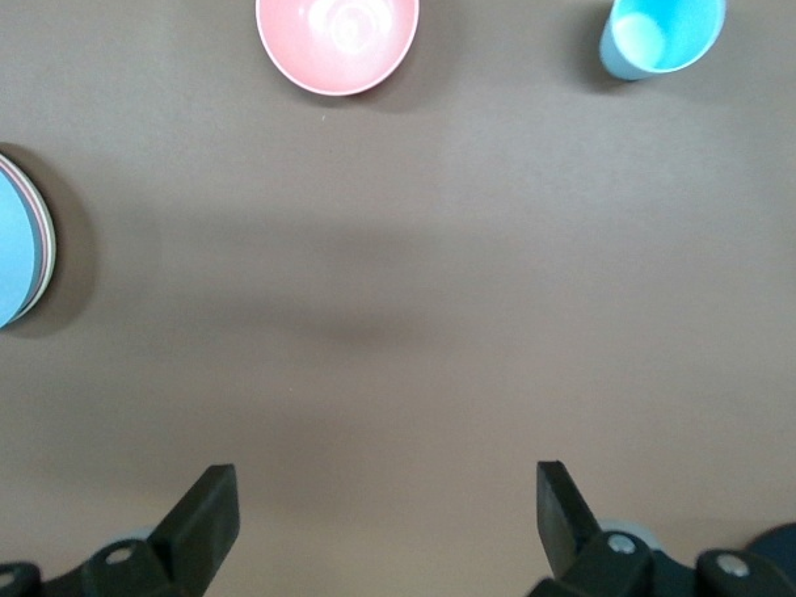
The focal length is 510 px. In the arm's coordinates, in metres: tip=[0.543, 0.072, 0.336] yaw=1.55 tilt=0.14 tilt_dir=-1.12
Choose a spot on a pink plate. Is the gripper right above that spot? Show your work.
Pink plate: at (336, 26)
Going straight down, the gripper lands at: (451, 283)
Offset right in the picture ~ -0.104 m
Offset up in the picture ~ 0.235 m
Picture right, in the arm's axes = (cos(yaw), sin(yaw)) = (cos(1.55), sin(1.55)) = (0.021, 1.000)
Picture up, in the arm's axes = (-sin(yaw), cos(yaw)) = (-1.000, 0.021)
Move = offset right * picture right + offset up * picture up = -0.104 * (0.021, 1.000) + 0.235 * (-1.000, 0.021) = (-0.237, -0.099) m
Target = tip + move = (0.543, 0.072) + (-0.237, -0.099) = (0.306, -0.027) m
Distance to move = sqrt((-0.237)**2 + (-0.099)**2) = 0.257 m
Lined up (within 0.02 m)? 0.257 >= 0.02, so no
